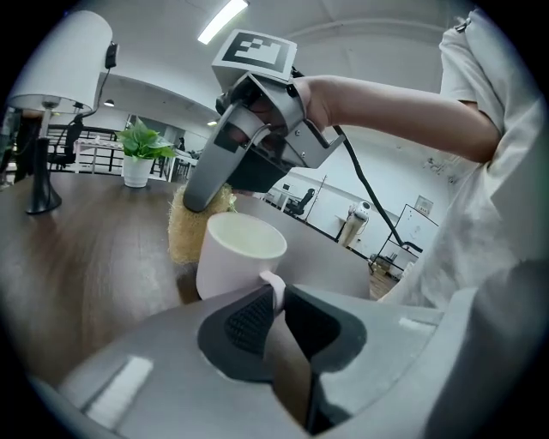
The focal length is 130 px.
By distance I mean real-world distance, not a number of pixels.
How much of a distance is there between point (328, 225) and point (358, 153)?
93.78 inches

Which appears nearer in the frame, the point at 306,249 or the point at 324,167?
the point at 306,249

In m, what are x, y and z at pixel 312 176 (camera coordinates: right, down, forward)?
(1.165, -1.434, 3.891)

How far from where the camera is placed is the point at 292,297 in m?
0.095

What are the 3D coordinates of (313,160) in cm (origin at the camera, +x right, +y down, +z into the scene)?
(3.9, -6.3, 12.4)

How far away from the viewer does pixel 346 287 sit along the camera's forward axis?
264 millimetres

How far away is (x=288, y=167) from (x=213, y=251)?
0.133 metres

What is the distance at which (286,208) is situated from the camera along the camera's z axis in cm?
375.8

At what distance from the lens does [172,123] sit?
8.415 feet

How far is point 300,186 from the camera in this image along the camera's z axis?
13.384 feet

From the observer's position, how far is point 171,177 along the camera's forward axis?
262.3 cm

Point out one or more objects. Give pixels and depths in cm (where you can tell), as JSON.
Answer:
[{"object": "table", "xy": [77, 249]}, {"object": "loofah", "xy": [182, 233], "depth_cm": 11.3}]

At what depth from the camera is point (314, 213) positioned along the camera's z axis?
3991 millimetres

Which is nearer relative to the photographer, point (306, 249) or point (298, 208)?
point (306, 249)

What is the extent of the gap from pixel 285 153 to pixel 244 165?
0.152ft

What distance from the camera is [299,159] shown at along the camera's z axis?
12.3 cm

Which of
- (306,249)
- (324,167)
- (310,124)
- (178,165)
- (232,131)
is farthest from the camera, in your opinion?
(324,167)

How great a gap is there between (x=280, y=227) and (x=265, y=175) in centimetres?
34.5
